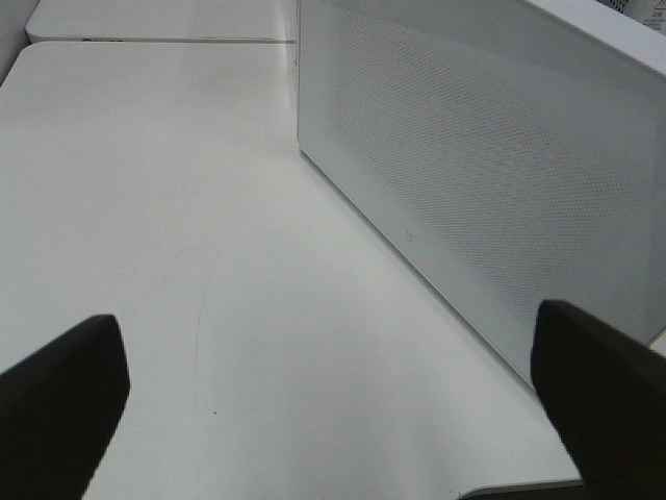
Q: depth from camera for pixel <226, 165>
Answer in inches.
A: 21.0 inches.
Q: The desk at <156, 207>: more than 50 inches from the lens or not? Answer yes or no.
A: No.
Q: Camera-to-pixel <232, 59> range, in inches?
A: 26.2 inches.
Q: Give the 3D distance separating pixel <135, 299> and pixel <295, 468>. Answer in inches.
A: 7.4 inches.
